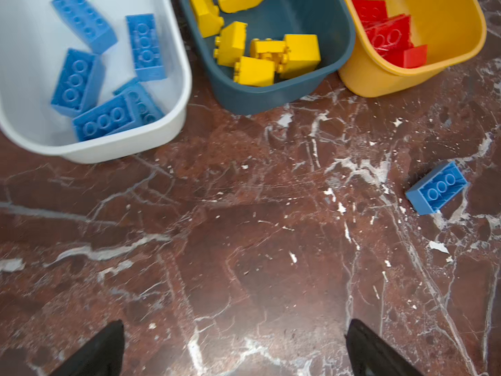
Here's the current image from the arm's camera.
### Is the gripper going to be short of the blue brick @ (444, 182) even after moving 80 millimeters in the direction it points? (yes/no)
Yes.

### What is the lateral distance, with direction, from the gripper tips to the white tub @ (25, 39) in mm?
Left: 219 millimeters.

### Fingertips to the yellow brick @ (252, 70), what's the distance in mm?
249 millimeters.

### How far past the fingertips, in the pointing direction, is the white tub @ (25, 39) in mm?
232 millimeters.

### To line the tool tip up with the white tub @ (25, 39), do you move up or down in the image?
Up.

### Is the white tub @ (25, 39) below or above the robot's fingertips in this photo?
Above.

